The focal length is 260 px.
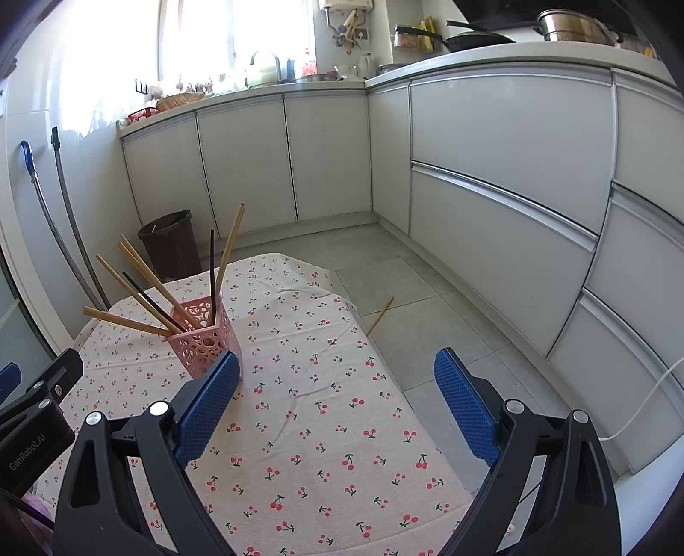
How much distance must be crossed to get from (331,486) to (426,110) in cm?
96.6

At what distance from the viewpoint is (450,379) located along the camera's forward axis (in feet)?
0.291

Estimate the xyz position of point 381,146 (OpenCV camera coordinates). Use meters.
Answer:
(0.204, -0.629, 1.090)

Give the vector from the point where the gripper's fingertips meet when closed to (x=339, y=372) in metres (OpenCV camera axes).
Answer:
(0.001, 0.082, 0.205)

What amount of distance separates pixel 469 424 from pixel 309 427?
243mm

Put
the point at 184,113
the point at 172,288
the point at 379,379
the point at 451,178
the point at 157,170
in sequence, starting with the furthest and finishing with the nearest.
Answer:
1. the point at 157,170
2. the point at 184,113
3. the point at 451,178
4. the point at 172,288
5. the point at 379,379

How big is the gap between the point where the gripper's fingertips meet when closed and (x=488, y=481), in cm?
9.6

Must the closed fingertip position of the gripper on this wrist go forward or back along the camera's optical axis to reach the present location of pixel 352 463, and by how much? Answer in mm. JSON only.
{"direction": "forward", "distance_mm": 98}

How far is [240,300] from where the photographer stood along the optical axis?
46.9 cm

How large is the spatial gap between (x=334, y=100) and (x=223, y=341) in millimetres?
1188

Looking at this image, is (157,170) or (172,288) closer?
(172,288)

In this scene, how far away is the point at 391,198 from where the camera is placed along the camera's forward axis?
1147 mm

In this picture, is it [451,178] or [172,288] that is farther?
[451,178]

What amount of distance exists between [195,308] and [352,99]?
118.7 cm

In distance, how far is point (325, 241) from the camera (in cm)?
130.1

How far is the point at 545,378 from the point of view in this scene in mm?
510

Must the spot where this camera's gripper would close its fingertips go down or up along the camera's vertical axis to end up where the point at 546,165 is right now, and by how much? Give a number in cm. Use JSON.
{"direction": "up", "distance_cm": 27.9}

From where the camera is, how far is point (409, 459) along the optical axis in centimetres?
22.2

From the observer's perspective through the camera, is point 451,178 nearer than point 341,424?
No

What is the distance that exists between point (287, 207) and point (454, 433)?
1171 mm

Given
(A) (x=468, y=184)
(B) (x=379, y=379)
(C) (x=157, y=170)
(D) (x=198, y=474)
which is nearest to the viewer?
(D) (x=198, y=474)

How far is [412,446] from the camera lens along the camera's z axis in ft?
0.769

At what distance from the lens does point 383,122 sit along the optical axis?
0.994 m

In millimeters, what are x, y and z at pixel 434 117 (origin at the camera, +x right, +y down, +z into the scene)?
(310, -528, 683)

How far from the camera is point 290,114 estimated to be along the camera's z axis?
101.2cm

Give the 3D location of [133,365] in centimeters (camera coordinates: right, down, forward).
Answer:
(-35.5, 14.4, 34.1)

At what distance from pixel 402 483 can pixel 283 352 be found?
24.3 cm
